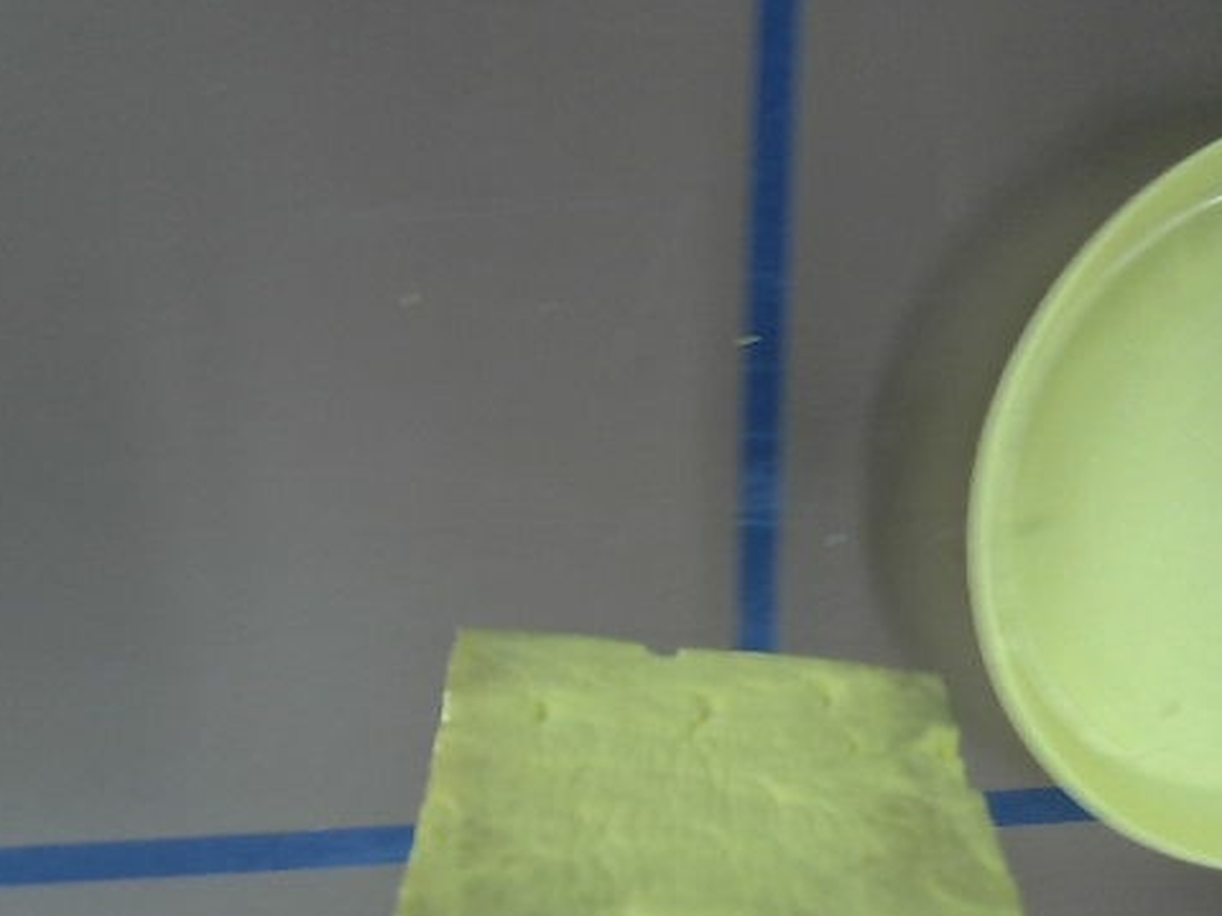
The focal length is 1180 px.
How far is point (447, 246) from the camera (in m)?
0.267
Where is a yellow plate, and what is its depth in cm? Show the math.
Position in the image: (1182, 503)
Edge pixels: (1179, 167), (1179, 856)
Span in pixels = 856 - 167 = 689 px
Real span ≈ 16.2 cm
Distance = focal length * real span / span in pixels = 1180 * 16.2 / 689 = 27.7 cm
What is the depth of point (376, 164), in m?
0.262
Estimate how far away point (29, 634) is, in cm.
27.4
